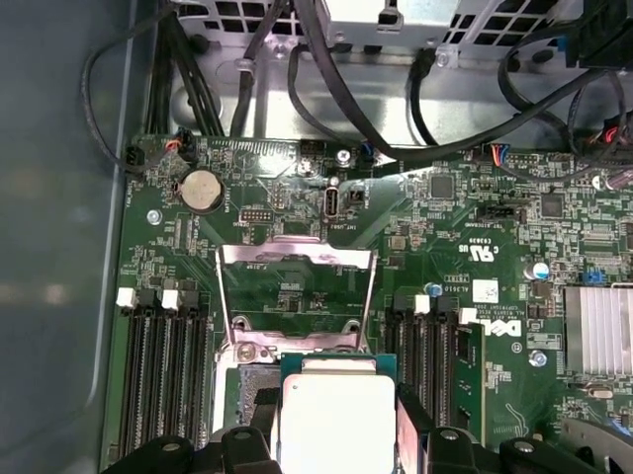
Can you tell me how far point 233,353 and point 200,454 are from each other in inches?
3.31

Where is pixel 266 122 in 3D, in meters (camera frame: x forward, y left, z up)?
(0.220, 0.027, 0.066)

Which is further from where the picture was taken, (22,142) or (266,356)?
(266,356)

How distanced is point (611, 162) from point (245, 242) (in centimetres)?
19.5

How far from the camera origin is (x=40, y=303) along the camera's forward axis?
0.143 meters

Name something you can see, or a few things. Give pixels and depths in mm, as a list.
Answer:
- raised metal load plate [295,286]: 196 mm
- cpu [336,420]: 145 mm

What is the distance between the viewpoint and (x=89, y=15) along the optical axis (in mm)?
167

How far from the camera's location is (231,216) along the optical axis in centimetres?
19.9

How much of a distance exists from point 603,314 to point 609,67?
113mm

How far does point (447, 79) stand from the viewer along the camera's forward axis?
22.4 cm

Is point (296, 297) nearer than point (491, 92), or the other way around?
point (296, 297)

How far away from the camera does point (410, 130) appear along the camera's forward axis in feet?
0.722

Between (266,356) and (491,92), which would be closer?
(266,356)

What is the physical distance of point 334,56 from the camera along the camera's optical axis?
0.737 ft

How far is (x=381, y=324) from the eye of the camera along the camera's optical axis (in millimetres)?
194

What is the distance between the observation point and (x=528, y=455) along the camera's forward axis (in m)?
0.097

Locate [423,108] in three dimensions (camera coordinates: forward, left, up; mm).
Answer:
(222, -62, 75)

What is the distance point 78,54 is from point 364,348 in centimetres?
17.9
